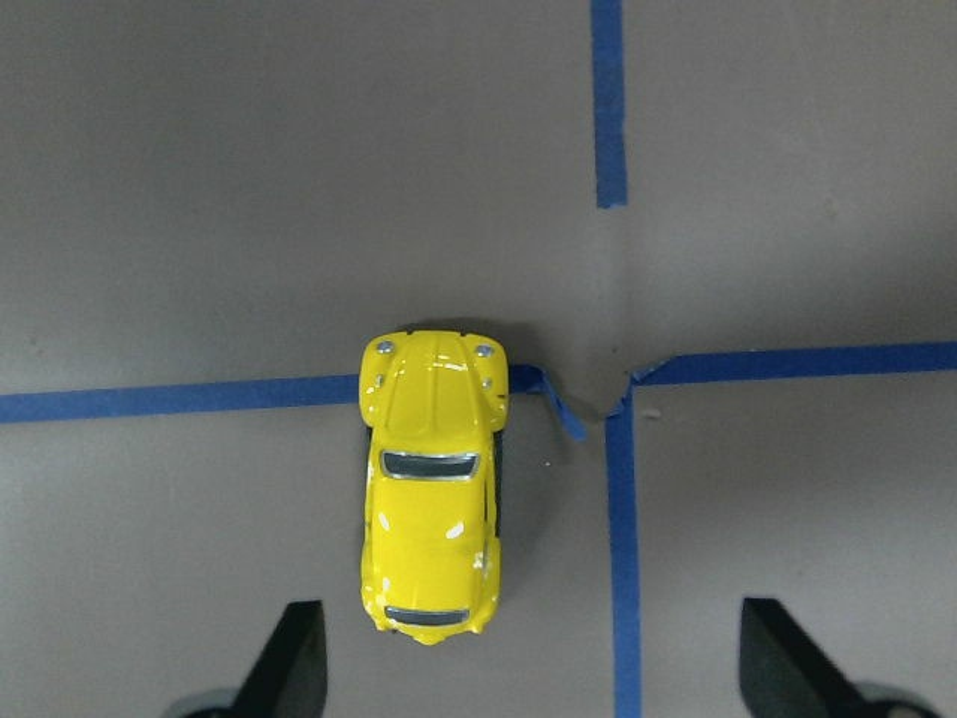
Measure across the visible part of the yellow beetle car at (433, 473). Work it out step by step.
True size ≈ 10.4 cm
Edges: (433, 331), (433, 643)
Size in the image = 643 − 331 = 312 px
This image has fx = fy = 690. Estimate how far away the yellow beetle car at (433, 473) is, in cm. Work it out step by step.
Distance from the camera = focal length × true size ÷ size in the image = 690 × 10.4 ÷ 312 = 23.0 cm
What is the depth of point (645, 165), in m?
0.228
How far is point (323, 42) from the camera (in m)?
0.221
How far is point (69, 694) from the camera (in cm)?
25.8
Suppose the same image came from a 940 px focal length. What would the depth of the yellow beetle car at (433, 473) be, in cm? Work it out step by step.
Distance from the camera = focal length × true size ÷ size in the image = 940 × 10.4 ÷ 312 = 31.3 cm
